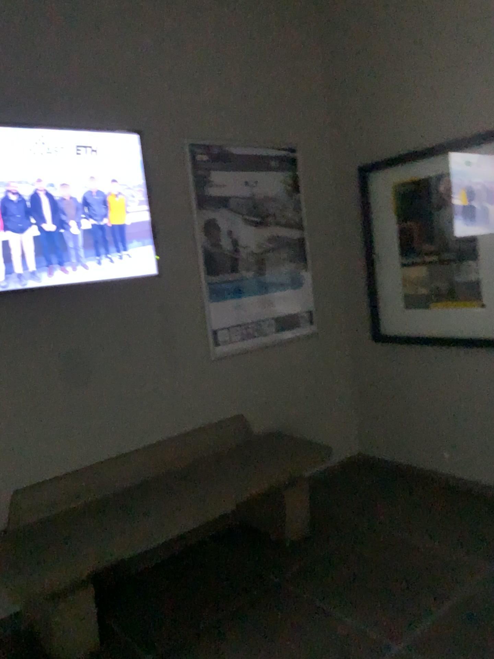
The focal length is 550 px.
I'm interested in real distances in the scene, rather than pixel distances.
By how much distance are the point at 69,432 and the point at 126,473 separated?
0.36 metres

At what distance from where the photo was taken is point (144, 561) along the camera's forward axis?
9.24 ft

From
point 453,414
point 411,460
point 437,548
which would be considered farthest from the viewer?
point 411,460

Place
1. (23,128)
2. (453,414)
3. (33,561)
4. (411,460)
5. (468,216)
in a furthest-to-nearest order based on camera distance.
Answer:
(411,460) → (453,414) → (468,216) → (23,128) → (33,561)

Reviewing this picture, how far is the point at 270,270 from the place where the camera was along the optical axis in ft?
11.1

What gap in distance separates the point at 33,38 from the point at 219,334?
1.71 metres

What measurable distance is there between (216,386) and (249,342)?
1.12 feet

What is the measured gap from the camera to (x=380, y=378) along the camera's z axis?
3.64 metres

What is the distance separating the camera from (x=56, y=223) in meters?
2.49

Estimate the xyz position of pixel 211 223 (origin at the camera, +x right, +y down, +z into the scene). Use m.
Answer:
(-0.20, -0.55, 3.10)

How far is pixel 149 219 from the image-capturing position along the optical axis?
9.25 feet

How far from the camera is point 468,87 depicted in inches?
114

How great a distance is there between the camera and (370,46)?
330 cm

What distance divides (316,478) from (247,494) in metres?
1.16

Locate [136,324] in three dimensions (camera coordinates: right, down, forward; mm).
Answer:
(-562, 11, 2824)

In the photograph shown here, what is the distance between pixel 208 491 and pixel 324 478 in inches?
51.3

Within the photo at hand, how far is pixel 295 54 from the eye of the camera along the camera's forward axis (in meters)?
3.52

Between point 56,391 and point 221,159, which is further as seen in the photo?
point 221,159

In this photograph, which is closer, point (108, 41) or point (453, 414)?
point (108, 41)

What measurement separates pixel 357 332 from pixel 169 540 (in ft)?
5.86

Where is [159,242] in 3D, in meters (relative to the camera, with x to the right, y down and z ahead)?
(-0.45, -0.42, 2.88)

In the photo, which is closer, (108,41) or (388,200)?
(108,41)

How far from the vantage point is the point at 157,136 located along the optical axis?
2.87 m
